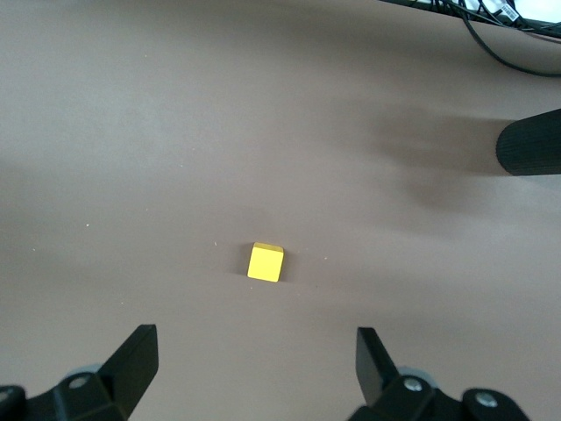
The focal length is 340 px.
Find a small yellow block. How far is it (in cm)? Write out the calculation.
Position in the image: (266, 262)
Edge pixels: (250, 259), (281, 265)
Span in pixels = √((281 − 250)² + (265 − 259)²) = 32 px
Physical span ≈ 5.0 cm
Distance = focal length × physical span ÷ span in pixels = 340 × 5.0 ÷ 32 = 53.1 cm
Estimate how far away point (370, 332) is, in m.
0.137
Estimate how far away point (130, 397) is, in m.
0.123
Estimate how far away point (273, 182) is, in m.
0.577
